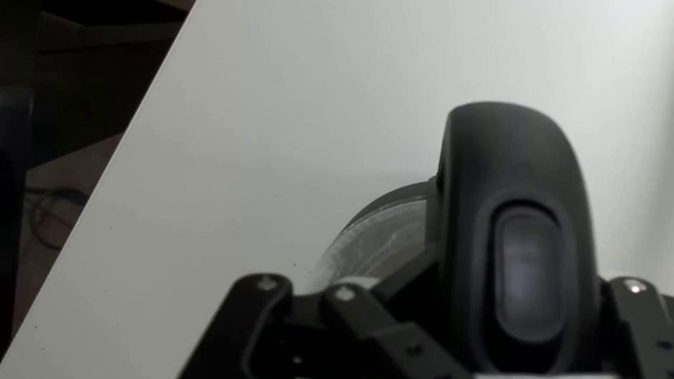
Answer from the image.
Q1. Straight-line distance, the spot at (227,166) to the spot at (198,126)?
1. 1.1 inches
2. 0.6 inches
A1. 1.

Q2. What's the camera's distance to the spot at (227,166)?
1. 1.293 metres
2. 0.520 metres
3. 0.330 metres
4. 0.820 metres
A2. 3.

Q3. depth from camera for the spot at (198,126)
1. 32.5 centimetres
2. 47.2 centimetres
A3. 1.

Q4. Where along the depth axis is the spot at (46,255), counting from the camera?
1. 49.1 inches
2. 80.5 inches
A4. 1.

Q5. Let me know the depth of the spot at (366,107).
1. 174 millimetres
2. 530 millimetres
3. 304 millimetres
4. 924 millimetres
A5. 3.

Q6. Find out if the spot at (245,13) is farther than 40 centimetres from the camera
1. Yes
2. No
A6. 2.

